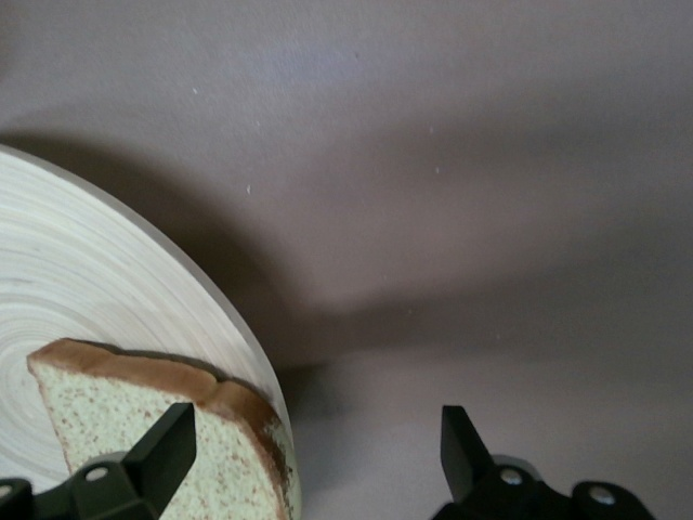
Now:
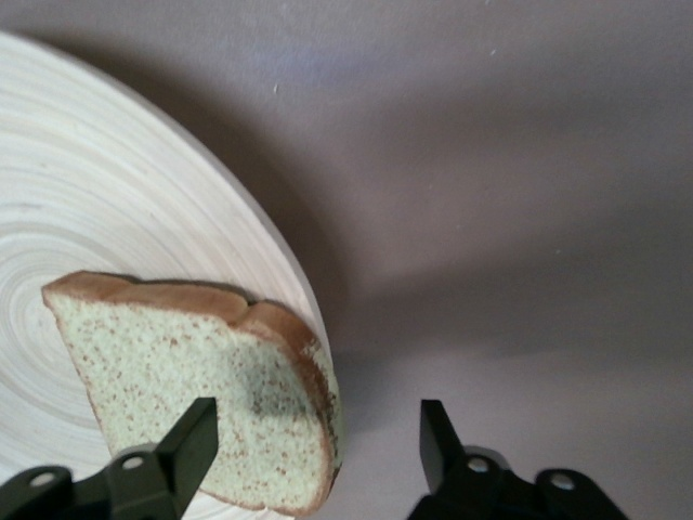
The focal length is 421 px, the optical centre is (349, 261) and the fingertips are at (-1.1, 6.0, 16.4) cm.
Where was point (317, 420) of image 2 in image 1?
[274, 493]
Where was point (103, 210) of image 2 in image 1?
[89, 289]
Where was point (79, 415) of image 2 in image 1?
[54, 469]
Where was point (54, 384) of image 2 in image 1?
[32, 439]
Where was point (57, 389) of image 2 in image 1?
[35, 444]
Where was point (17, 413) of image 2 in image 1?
out of view
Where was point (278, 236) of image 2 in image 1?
[245, 328]
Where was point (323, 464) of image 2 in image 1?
out of view
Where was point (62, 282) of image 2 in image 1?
[47, 351]
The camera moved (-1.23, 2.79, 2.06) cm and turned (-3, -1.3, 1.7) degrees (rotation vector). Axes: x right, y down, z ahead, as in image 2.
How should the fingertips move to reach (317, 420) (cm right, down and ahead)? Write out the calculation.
In image 1: (274, 493)
Lens distortion: small
Without the rotation = (274, 493) rotated by (3, 1.3, -1.7) degrees = (292, 466)
Disparity in y = 466 - 420 = 46 px
Pixels from centre = 466 - 261 = 205 px
Depth = (focal length * move down - pixels from centre * move ahead) / disparity = (421 * 2.79 - 205 * 2.06) / 46 = (1174.59 - 422.3) / 46 = 752.29 / 46 = 16.4 cm
Right of the camera = (x - centre x) * depth / focal length = (317 - 349) * 16.4 / 421 = -1.2 cm
Down from the camera = (y - centre y) * depth / focal length = (420 - 261) * 16.4 / 421 = 6.2 cm
From the fingertips = (right, down, depth) - fingertips = (-1.2, 6.2, 16.4) - (-1.1, 6.0, 16.4) = (-0.1, 0.2, 0.0) cm
Would the fingertips close on that exact spot? yes
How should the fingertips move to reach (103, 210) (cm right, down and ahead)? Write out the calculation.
In image 1: (89, 289)
Lens distortion: small
Without the rotation = (89, 289) rotated by (3, 1.3, -1.7) degrees = (103, 274)
Disparity in y = 274 - 210 = 64 px
Pixels from centre = 274 - 261 = 13 px
Depth = (focal length * move down - pixels from centre * move ahead) / disparity = (421 * 2.79 - 13 * 2.06) / 64 = (1174.59 - 26.78) / 64 = 1147.81 / 64 = 17.9 cm
Right of the camera = (x - centre x) * depth / focal length = (103 - 349) * 17.9 / 421 = -10.5 cm
Down from the camera = (y - centre y) * depth / focal length = (210 - 261) * 17.9 / 421 = -2.2 cm
From the fingertips = (right, down, depth) - fingertips = (-10.5, -2.2, 17.9) - (-1.1, 6.0, 16.4) = (-9.4, -8.2, 1.5) cm
Would the fingertips close on that exact spot? no
